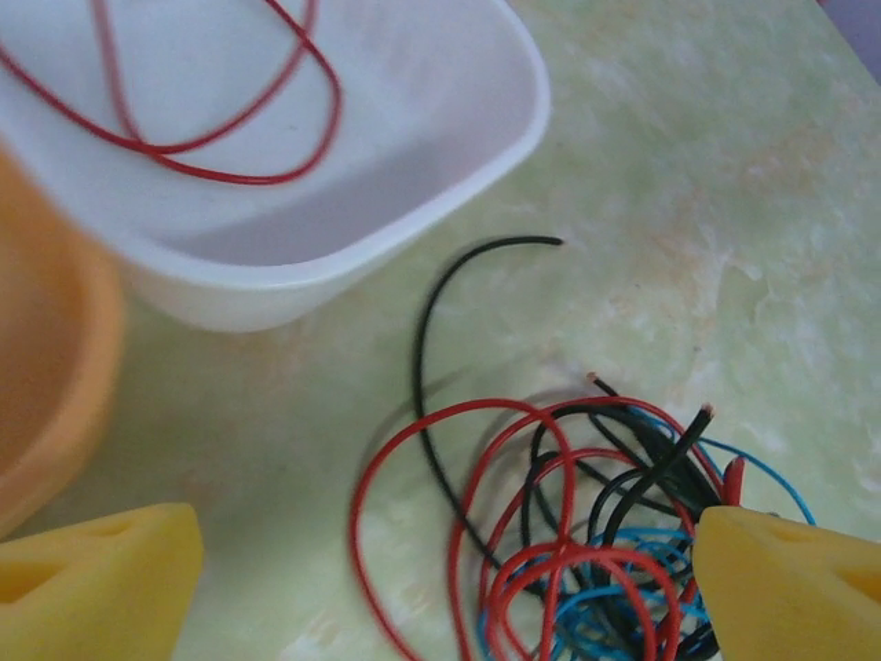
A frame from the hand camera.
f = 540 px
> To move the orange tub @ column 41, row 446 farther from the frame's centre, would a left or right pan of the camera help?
right
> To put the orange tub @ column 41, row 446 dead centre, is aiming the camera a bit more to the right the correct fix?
no
